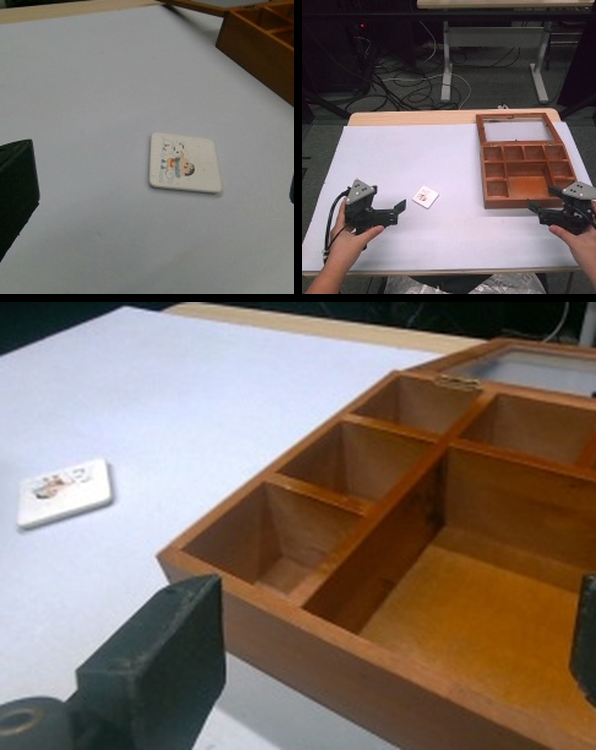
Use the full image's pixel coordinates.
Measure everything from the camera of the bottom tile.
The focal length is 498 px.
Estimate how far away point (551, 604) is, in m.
0.225
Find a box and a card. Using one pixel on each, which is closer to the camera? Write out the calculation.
Box: at (327, 643), depth ~ 16.2 cm
Card: at (65, 492), depth ~ 32.9 cm
Compare the depths: 16.2 < 32.9
Closer to the camera: box
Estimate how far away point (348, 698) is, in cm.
18.3
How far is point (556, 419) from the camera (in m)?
0.266
